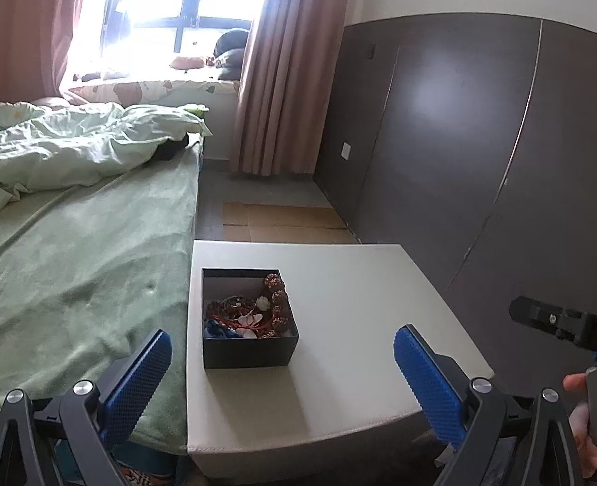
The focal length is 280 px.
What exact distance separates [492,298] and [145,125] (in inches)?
47.74

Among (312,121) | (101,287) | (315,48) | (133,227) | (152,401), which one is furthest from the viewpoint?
(312,121)

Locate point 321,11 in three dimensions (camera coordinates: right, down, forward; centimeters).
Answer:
(16.5, -145.1, 132.4)

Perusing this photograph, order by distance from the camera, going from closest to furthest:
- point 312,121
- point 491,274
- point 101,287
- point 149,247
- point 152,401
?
point 152,401 → point 101,287 → point 149,247 → point 491,274 → point 312,121

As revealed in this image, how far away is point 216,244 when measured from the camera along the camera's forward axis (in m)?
0.497

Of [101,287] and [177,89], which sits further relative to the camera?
[177,89]

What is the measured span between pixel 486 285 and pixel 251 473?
79.0 cm

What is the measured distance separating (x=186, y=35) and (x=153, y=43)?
326mm

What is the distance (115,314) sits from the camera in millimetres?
315

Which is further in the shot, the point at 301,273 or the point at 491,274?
the point at 491,274

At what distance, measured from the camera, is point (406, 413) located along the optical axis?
0.923 ft

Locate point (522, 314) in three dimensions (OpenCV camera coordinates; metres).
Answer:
(0.159, 0.049, 0.148)

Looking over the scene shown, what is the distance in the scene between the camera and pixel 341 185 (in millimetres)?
1662

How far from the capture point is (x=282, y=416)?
0.864 feet

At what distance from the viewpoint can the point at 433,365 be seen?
83 mm

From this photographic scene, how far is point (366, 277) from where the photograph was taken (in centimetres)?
50.6

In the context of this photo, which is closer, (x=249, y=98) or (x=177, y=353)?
(x=177, y=353)

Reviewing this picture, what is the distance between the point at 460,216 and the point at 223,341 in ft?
2.805

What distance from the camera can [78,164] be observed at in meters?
0.552

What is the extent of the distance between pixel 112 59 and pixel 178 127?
2.087 metres

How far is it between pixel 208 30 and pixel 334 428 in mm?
2930

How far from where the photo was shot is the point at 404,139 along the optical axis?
3.591 ft

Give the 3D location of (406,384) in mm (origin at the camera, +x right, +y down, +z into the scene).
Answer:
(146, 186, 320)
